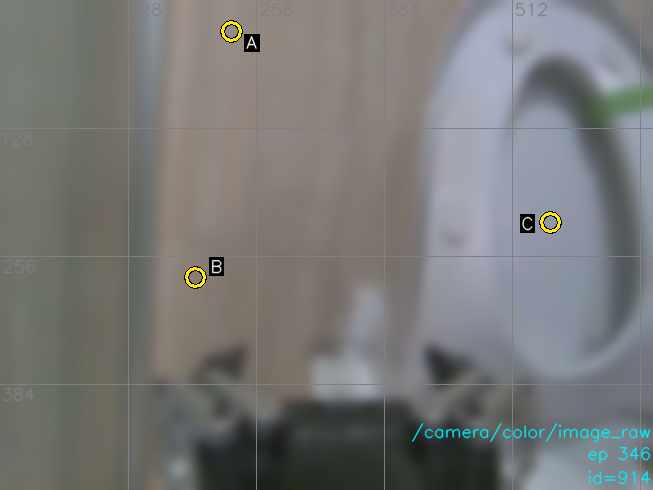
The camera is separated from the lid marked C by 20.5 in.
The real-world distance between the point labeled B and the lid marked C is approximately 24.2 in.
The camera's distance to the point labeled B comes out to 29.2 in.
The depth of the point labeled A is 27.6 in.
